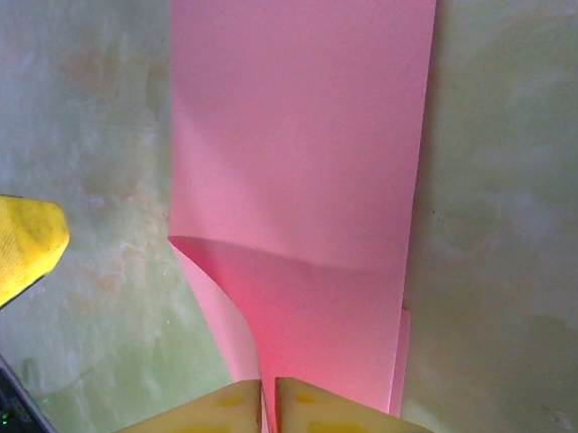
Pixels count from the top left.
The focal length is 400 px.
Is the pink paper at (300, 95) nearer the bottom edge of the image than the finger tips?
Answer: no
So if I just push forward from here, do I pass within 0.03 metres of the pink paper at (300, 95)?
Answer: no
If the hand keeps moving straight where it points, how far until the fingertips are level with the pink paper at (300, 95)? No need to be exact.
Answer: 0.05 metres
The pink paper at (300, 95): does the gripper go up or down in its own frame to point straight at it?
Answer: up
